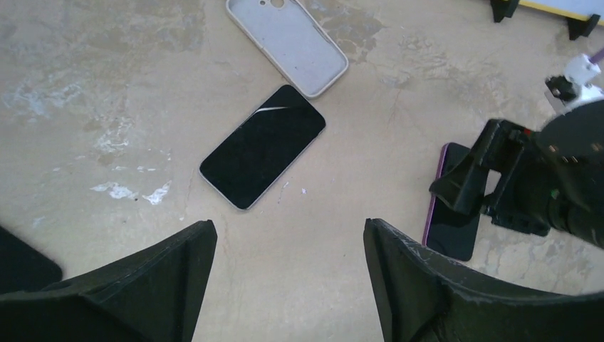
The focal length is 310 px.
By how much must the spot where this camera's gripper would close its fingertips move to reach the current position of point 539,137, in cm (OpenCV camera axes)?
(16.7, -5.0, 5.9)

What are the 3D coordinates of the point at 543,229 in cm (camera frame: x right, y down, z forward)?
(24.4, 5.7, 31.2)

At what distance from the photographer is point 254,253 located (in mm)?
332

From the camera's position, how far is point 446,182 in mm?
351

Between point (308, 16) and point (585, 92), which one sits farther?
point (308, 16)

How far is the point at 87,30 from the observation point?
316 millimetres

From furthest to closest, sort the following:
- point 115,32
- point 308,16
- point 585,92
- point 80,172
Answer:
point 308,16 > point 115,32 > point 80,172 > point 585,92

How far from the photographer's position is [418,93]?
0.405 meters

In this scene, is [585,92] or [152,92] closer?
[585,92]

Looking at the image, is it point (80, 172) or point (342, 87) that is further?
point (342, 87)

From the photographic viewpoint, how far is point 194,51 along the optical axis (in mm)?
340

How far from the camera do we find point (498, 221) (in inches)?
11.85

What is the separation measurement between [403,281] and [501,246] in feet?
1.302

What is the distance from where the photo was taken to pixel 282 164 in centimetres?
34.3

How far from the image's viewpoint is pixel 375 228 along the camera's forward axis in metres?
0.131

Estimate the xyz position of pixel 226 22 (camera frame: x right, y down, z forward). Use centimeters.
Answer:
(-9.3, -17.6, 35.3)

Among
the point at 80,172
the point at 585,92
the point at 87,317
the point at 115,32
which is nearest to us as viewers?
the point at 87,317

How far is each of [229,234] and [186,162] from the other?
0.090 metres

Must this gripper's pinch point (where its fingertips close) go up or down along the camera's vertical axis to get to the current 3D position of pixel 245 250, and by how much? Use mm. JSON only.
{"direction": "down", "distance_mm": 57}

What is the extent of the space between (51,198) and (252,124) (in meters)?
0.207

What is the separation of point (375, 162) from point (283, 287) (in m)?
0.183

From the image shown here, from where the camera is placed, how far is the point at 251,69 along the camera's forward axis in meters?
0.353

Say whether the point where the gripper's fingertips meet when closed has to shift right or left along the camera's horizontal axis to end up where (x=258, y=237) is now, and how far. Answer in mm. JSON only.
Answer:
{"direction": "left", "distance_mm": 44}

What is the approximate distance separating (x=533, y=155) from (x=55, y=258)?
458 millimetres

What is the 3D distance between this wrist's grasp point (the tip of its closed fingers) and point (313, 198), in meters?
0.207

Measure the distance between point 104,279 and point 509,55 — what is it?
555mm

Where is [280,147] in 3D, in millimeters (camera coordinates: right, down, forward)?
(-30, -30, 344)
